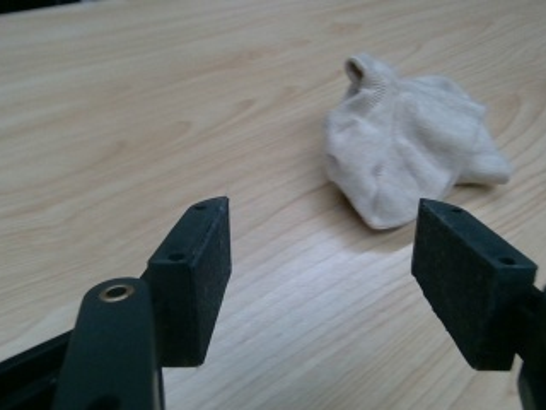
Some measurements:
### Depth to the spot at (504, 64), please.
31.4 centimeters

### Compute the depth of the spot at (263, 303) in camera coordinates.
16.1 centimeters

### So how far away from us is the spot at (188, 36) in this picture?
33.1 centimeters

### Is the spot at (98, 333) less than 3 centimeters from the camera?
no

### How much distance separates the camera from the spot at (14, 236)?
18.1 centimeters

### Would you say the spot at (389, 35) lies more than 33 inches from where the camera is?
no

